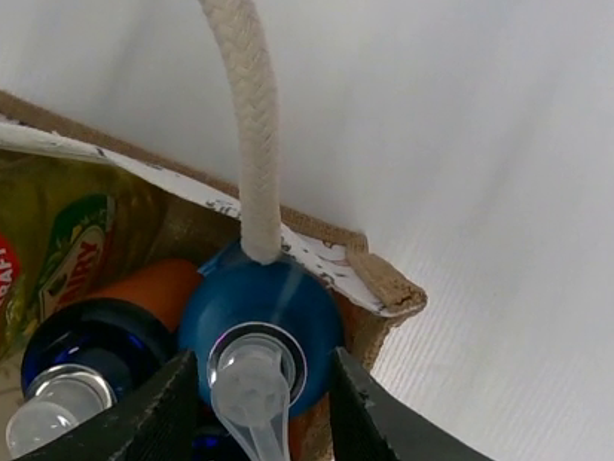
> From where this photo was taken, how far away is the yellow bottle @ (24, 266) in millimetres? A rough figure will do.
173 mm
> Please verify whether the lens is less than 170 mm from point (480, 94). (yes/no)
no
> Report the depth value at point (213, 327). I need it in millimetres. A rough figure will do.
168 mm
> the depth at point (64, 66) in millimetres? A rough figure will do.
309 mm
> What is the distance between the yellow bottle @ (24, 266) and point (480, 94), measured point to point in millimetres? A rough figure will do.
245 mm
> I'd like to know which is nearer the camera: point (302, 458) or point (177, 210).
point (302, 458)
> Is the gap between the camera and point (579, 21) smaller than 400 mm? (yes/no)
yes
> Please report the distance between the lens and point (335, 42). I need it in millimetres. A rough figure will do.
314 mm
